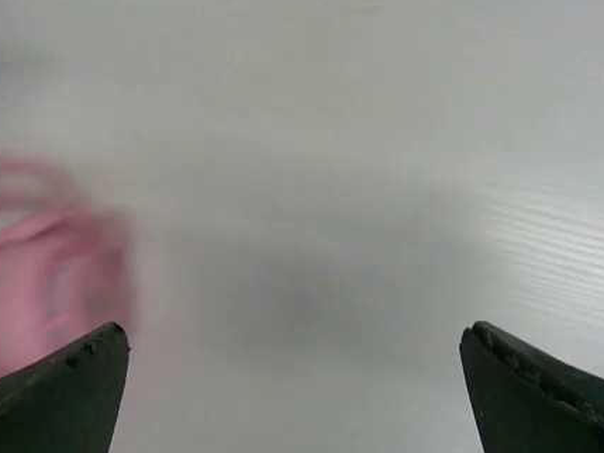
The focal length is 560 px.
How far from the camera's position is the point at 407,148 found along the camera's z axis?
0.342 metres

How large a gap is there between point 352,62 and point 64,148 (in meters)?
0.219

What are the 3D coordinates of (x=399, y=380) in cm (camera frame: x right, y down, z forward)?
(6.1, 9.7, 34.3)

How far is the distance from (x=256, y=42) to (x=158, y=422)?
271mm

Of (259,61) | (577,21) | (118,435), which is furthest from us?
(118,435)

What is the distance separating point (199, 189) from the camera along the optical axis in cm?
37.9

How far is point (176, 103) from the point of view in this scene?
1.257 feet

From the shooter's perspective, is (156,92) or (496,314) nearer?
(496,314)

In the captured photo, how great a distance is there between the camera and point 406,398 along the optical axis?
1.122ft

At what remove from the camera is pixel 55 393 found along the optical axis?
102mm

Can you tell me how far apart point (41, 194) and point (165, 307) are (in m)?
0.131

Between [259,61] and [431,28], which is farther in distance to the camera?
[259,61]

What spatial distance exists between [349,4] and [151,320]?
0.249m

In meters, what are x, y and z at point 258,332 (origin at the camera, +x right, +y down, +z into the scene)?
(-0.029, 0.071, 0.367)

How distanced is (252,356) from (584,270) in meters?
0.212

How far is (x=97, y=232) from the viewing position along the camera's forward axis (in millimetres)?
400

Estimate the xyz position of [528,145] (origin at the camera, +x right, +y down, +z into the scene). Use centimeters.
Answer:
(13.2, -4.7, 32.4)

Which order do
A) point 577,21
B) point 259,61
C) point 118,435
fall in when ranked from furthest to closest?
point 118,435, point 259,61, point 577,21

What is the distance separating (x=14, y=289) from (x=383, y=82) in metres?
0.309

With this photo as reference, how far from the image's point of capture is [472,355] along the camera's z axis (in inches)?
5.47

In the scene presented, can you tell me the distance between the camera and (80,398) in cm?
11.3

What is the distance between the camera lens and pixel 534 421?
102mm

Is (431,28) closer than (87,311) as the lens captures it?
Yes
